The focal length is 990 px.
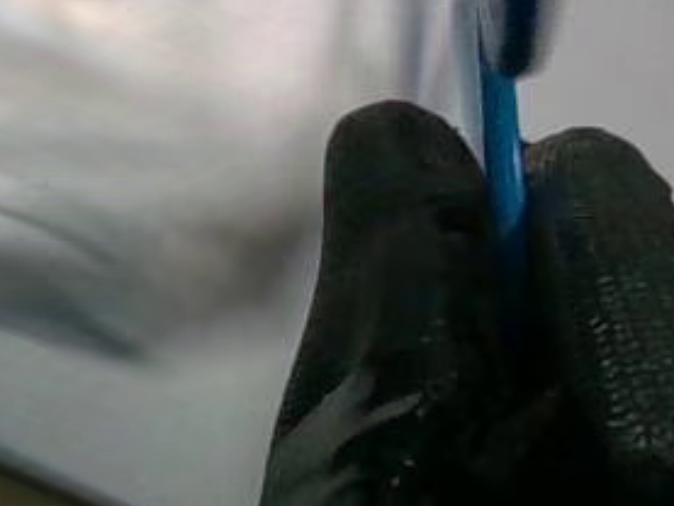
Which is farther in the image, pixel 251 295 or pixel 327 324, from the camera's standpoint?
pixel 251 295

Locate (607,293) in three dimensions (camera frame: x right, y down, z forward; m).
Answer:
(0.018, 0.003, 0.066)

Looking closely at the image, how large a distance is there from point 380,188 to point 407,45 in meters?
0.151

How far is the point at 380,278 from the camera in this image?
0.069m

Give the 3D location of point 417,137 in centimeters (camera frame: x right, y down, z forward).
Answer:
(0.7, -1.0, 8.7)

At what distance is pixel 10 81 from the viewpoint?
191 millimetres

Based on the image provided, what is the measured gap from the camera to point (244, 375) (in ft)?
0.594

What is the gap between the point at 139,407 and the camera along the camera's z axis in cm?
17.6

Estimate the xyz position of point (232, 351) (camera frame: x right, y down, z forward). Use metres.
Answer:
(-0.018, 0.017, 0.183)

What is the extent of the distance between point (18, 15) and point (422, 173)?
5.48 inches

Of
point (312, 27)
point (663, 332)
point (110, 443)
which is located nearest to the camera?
point (663, 332)

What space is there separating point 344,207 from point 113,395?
10.7cm

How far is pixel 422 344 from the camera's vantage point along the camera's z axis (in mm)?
63

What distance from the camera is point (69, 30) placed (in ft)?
0.650

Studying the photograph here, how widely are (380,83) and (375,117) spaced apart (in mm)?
128

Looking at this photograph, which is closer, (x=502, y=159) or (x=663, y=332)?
(x=663, y=332)

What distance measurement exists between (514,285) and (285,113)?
13.9 cm

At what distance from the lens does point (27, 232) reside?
0.184 m

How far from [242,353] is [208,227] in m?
0.026

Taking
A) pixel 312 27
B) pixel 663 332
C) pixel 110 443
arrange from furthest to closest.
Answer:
pixel 312 27 > pixel 110 443 > pixel 663 332

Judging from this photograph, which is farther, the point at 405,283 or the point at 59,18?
the point at 59,18

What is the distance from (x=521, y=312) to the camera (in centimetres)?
7.3

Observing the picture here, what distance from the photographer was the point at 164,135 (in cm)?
19.8
